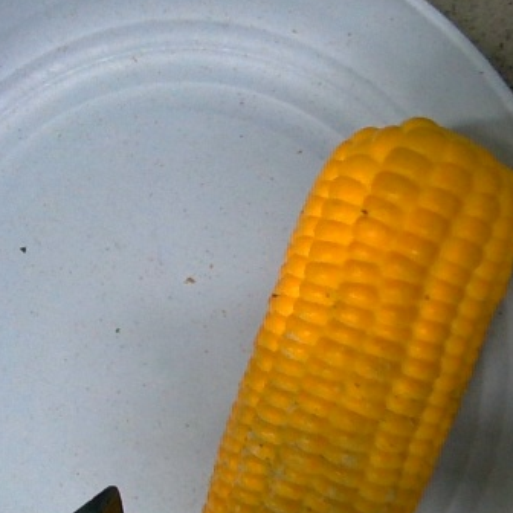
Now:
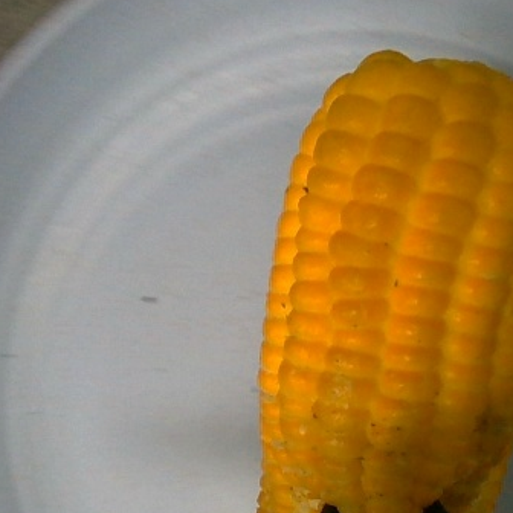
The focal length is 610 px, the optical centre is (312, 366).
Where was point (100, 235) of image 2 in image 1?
out of view
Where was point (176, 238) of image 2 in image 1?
[49, 195]
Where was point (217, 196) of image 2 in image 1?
[86, 158]
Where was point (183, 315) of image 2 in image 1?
[54, 264]
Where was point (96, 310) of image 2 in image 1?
out of view
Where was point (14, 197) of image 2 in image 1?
out of view
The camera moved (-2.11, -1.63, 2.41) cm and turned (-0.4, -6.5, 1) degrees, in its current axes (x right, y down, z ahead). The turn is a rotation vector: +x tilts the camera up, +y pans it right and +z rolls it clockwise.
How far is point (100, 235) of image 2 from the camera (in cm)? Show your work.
Same point in image 1: out of view, so can't triangulate
Depth by eye ≈ 16.0 cm
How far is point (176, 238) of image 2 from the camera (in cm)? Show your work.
Same point in image 1: (49, 195)
Lens distortion: small
With the camera's turn undone = (49, 195) rotated by (0.4, 6.5, -1) degrees = (124, 201)
Parallax in x = 124 - 176 = -52 px
Pixels from centre = 124 - 312 = -188 px
Depth = (focal length · move right - pixels from centre · move ahead) / parallax = (610 · (-2.11) - (-188) · 2.41) / (-52) = (-1287.1 - (-453.08)) / (-52) = -834.02 / (-52) = 16.0 cm
